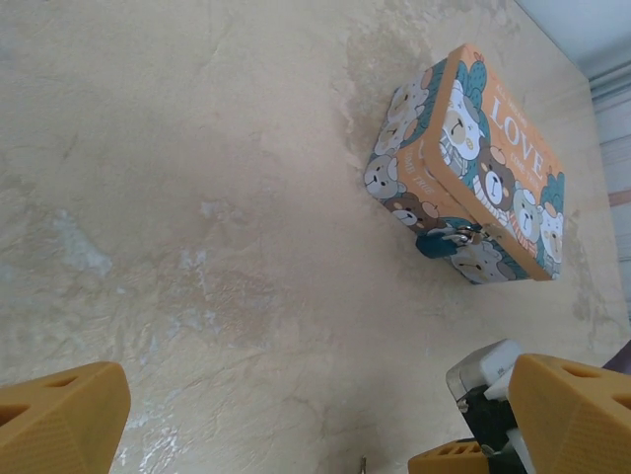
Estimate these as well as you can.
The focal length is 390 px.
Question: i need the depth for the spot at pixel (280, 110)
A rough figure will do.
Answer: Around 0.27m.

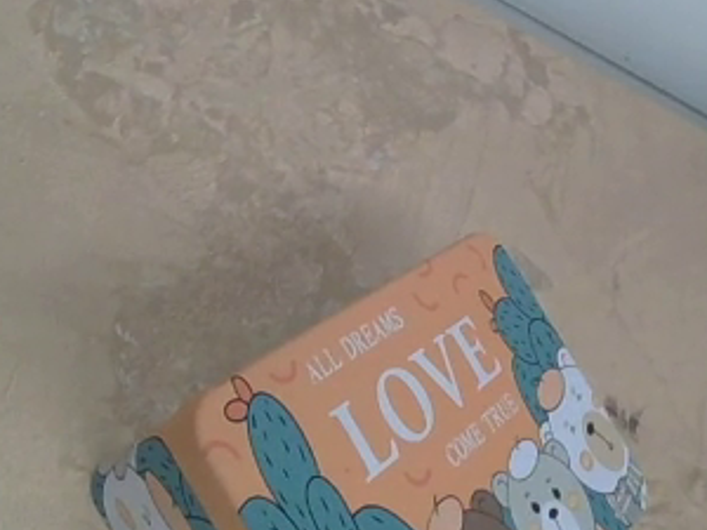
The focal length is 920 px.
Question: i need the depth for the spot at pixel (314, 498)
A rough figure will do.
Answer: Around 0.26m.

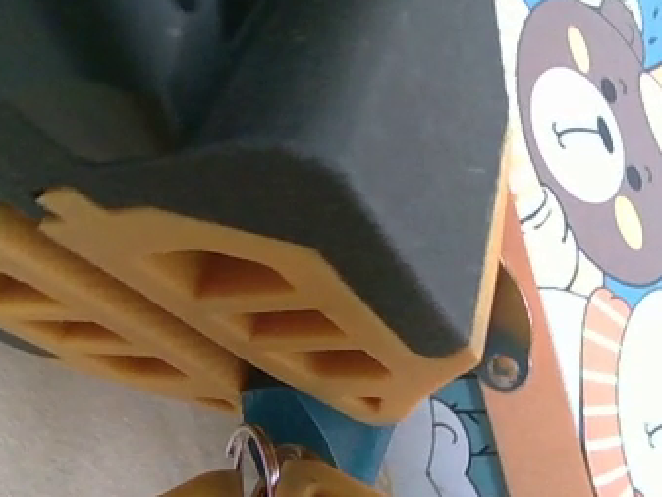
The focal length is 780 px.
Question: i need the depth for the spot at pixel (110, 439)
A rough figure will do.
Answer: Around 0.14m.

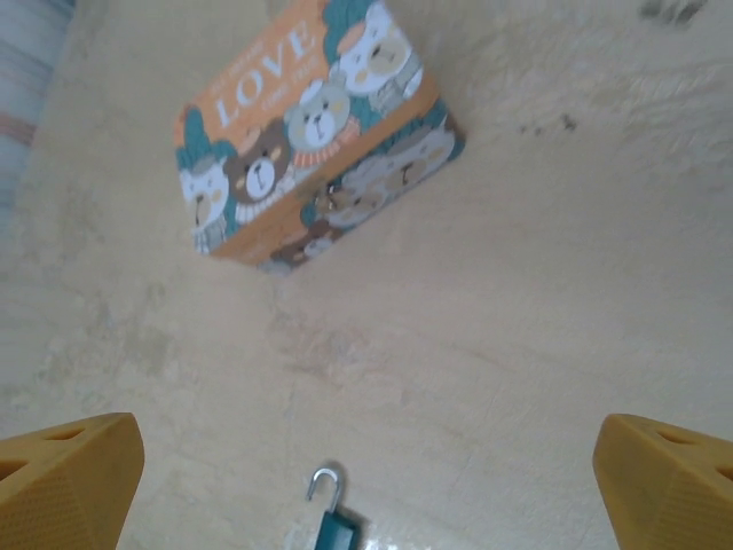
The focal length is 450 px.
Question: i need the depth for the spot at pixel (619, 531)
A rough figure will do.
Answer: Around 0.09m.

